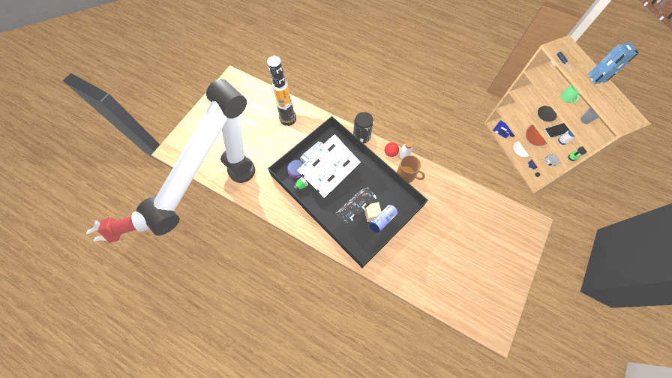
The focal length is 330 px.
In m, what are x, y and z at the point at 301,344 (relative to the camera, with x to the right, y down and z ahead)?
(-0.217, 0.991, 2.084)

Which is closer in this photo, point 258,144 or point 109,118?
point 258,144

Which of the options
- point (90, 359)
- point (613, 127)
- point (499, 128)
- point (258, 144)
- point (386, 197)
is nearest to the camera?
point (386, 197)

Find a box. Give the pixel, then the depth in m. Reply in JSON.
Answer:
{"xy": [328, 166], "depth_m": 1.422}

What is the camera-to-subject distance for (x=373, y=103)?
2777 mm

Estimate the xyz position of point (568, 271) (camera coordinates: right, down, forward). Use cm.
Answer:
(159.3, 56.9, 224.6)

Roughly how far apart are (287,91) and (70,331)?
213.7cm

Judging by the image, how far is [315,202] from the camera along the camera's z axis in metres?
1.483

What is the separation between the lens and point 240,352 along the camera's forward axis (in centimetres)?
206.8

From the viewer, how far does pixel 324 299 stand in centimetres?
218.5

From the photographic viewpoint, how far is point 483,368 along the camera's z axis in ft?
6.656

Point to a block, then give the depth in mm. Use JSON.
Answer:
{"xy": [372, 211], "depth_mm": 1401}

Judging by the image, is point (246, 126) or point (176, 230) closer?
point (246, 126)

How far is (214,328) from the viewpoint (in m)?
2.121

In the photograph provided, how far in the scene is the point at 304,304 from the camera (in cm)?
217.4

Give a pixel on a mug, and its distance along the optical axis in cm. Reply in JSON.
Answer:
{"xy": [409, 166], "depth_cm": 154.3}

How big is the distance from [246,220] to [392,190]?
129.7cm

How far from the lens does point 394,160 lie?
1.566 m

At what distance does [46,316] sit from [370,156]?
237.9 centimetres

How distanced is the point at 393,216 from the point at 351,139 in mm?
444
